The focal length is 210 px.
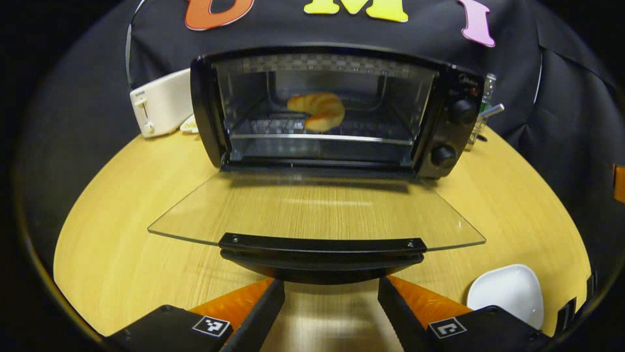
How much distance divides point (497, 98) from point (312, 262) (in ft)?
2.771

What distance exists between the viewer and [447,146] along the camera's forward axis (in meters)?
0.210

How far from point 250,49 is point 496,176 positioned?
427 millimetres

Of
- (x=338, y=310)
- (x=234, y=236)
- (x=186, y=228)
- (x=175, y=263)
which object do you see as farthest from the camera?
(x=186, y=228)

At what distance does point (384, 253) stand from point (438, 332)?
5.7 cm

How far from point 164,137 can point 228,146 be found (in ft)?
1.055

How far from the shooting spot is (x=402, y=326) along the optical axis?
76mm

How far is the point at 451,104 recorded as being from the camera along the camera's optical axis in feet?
0.569

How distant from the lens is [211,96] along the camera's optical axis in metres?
0.203

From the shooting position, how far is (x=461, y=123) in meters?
0.180

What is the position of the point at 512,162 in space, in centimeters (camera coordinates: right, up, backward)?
(44.0, 4.6, -30.4)

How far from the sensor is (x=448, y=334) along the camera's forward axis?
45mm

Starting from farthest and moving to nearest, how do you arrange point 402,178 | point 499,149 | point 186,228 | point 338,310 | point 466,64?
point 466,64 > point 499,149 > point 402,178 > point 186,228 > point 338,310

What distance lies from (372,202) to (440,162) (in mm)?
100

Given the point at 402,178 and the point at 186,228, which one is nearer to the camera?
the point at 186,228

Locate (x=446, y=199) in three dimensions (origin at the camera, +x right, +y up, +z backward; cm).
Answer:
(17.6, -3.3, -23.3)

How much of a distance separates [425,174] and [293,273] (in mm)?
217

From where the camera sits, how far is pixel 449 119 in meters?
0.185

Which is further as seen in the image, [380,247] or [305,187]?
[305,187]

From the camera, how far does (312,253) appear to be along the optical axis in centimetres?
10.1

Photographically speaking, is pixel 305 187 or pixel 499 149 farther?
pixel 499 149

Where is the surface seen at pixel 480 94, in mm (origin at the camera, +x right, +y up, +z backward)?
(180, 109, -158)

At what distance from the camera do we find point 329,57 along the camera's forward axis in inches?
6.64
